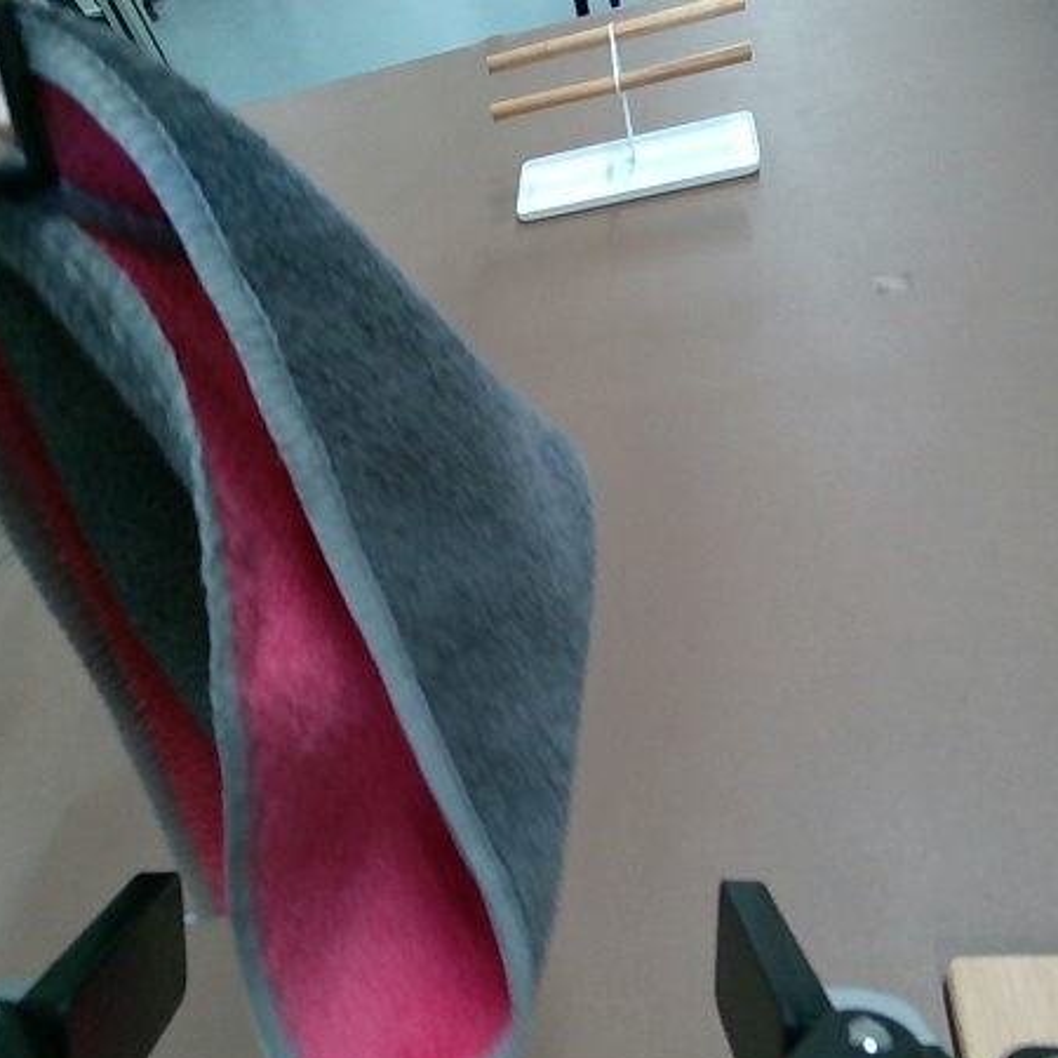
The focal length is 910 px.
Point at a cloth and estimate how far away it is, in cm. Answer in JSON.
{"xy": [302, 530], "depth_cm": 13.5}
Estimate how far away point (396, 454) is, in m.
0.138
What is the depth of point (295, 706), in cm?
13.4
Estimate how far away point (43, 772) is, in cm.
61.4
